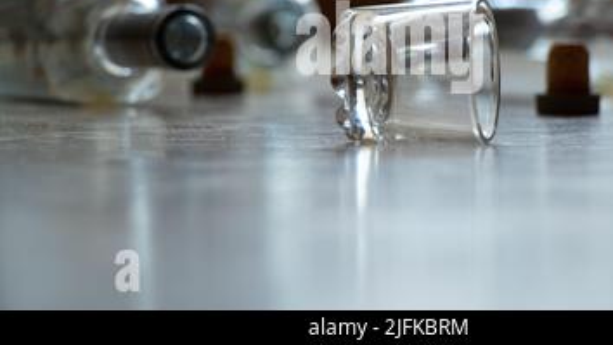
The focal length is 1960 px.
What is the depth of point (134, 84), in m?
0.938
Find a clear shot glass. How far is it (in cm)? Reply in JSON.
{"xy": [418, 71], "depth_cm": 75.6}
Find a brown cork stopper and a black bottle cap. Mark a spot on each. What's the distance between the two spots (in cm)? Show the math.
Brown cork stopper: at (568, 84), depth: about 91.9 cm
Black bottle cap: at (160, 39), depth: about 87.3 cm
Gap in the image plane: about 18.7 cm
Depth gap = 91.9 - 87.3 = 4.6 cm
Straight-line distance = sqrt(gap in the image plane^2 + depth gap^2) = sqrt(18.7^2 + 4.6^2) = 19.3 cm
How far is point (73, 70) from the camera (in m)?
0.928
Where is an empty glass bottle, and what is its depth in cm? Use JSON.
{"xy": [260, 13], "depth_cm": 113.3}
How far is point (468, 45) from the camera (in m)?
0.750
